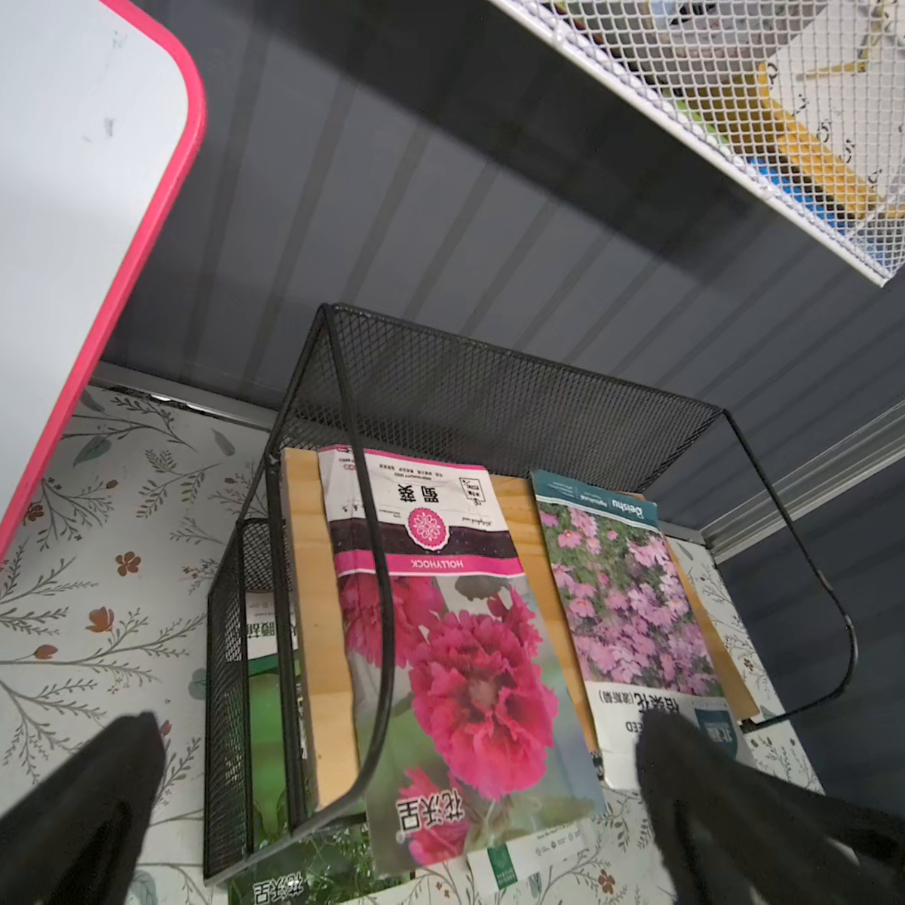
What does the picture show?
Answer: Flower seed packets and wooden boards sit in a black wire mesh rack against a dark ribbed wall, with a floral-patterned surface, a pink-edged white board and a white mesh basket nearby.
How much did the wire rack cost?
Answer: The photo doesn't show what the rack cost, so I can't tell.
Side offset from my fingertips to the red-flower bag located at 458,673? (Unit: millimetres) No need to be exact. Don't use digits.
Answer: Right thirty millimetres.
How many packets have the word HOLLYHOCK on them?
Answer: One packet has that word on it.
